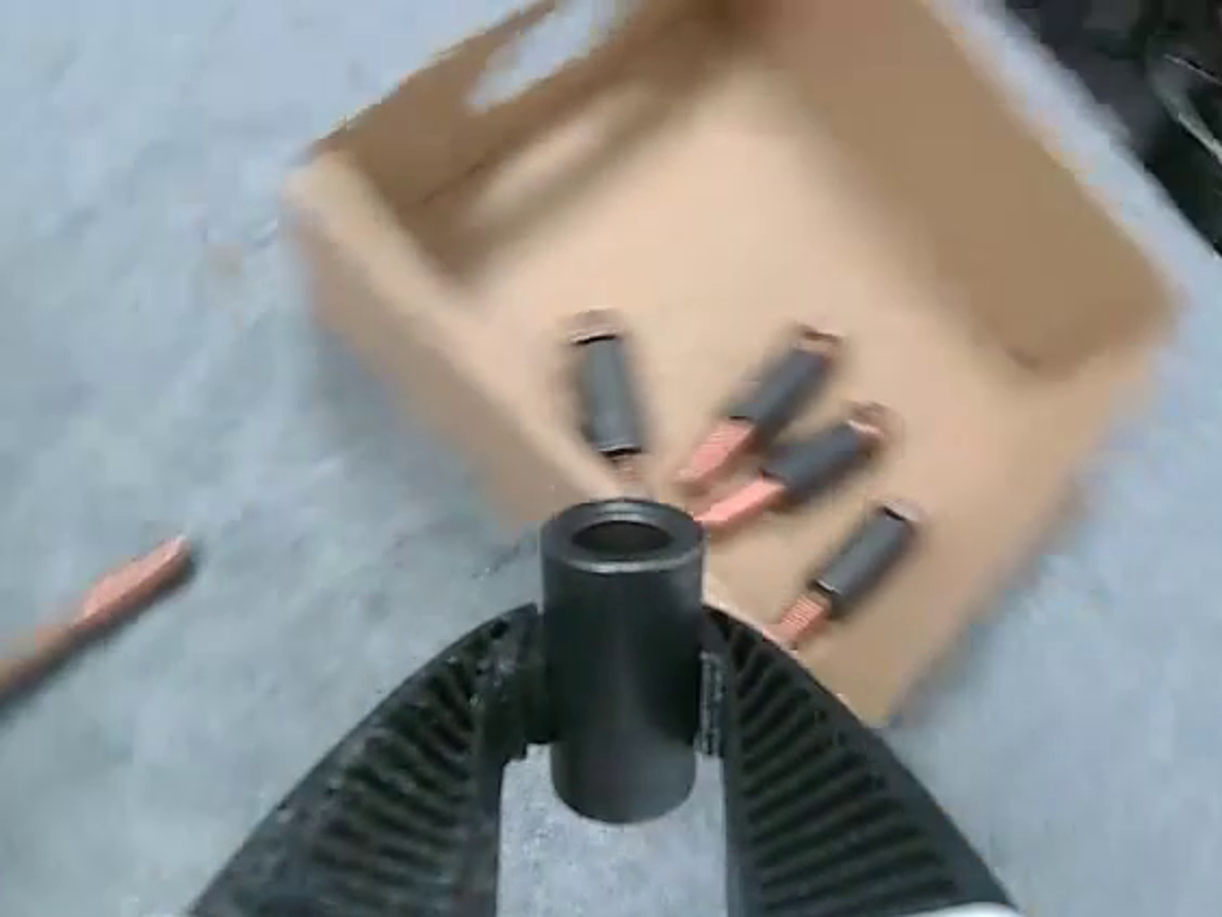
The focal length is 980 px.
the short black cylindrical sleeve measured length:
0.043 m
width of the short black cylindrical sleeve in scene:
0.021 m
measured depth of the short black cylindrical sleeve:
0.127 m
